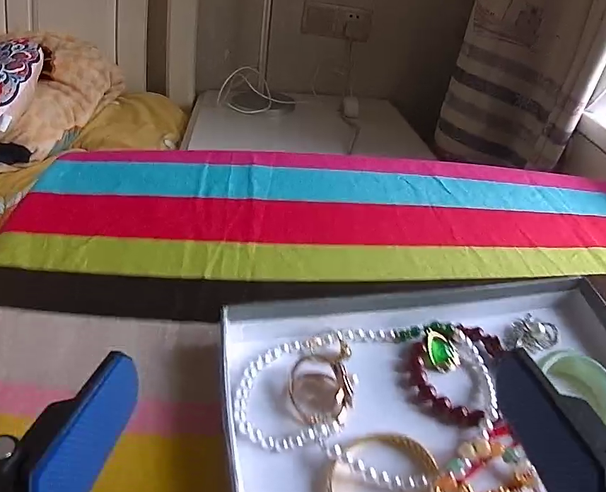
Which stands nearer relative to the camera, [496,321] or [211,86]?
[496,321]

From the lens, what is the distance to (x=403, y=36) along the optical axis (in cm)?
103.9

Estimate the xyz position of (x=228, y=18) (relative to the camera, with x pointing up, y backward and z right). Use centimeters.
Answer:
(55.3, -95.7, -18.5)

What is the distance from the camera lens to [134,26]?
913 mm

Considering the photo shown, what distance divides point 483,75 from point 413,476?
0.841 meters

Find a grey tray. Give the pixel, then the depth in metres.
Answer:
[390, 300], 0.282 metres

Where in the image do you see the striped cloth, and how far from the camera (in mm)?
(319, 221), 397 mm

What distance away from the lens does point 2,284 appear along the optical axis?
0.939 ft

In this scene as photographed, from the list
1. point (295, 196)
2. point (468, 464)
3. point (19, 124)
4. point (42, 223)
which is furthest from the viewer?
point (19, 124)

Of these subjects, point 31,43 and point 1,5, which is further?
point 1,5

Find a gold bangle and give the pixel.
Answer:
(380, 483)

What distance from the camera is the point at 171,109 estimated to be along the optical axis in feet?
3.158

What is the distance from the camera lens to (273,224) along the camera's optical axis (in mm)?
387

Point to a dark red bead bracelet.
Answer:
[436, 394]

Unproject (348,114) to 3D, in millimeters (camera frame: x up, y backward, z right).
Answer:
(303, -978, 104)

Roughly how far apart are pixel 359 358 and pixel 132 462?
0.505ft

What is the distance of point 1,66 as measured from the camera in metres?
0.638

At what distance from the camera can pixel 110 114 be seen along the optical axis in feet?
2.868

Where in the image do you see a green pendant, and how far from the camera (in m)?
(436, 345), 0.274 m

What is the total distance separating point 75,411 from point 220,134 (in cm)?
82.6

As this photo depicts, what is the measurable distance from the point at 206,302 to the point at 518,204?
0.373 m

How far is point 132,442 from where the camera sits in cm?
21.3

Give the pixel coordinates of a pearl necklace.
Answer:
(274,430)
